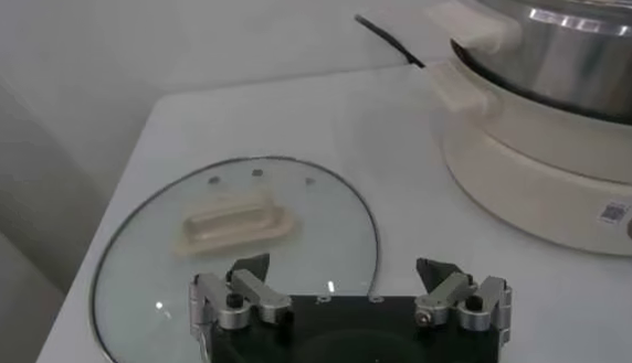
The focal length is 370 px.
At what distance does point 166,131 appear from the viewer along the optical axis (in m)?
0.545

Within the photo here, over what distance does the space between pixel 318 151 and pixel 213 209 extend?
0.185 m

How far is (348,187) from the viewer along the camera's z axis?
418 mm

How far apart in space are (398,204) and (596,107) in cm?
20.0

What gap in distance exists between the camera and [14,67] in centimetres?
56.2

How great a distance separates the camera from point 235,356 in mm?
127

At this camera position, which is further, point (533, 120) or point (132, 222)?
point (132, 222)

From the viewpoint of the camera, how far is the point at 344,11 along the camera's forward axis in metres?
0.582

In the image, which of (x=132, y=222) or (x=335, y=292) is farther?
(x=132, y=222)

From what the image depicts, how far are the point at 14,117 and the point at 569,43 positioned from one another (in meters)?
0.767

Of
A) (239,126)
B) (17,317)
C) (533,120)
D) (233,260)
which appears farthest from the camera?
(17,317)

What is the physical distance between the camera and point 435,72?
35.7cm

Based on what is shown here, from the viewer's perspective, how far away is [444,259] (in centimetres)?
34.6

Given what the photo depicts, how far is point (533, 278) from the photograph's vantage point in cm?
32.5

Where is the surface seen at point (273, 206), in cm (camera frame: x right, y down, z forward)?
(-4.2, 2.5, 36.0)

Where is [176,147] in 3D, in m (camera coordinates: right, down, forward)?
(-0.196, -0.048, 0.513)

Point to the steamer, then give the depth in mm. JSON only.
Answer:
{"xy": [566, 94], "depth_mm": 265}

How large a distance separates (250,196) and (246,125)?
0.716ft
